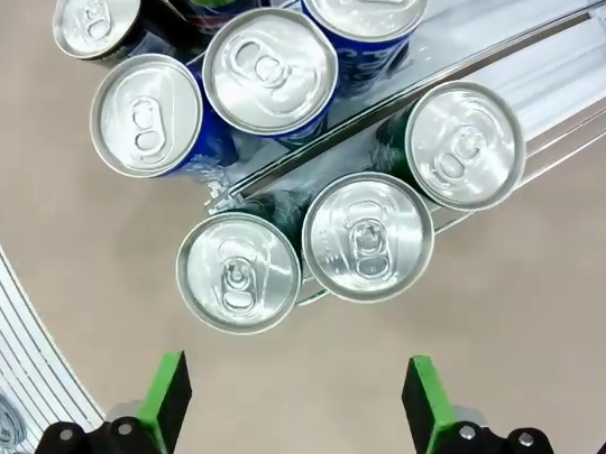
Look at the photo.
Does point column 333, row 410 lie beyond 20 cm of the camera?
yes
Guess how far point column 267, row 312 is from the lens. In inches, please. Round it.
6 in
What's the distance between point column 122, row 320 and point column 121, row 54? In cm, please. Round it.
23 cm
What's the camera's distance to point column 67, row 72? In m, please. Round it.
0.29 m
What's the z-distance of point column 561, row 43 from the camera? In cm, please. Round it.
26 cm
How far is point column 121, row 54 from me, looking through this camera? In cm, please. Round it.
17 cm
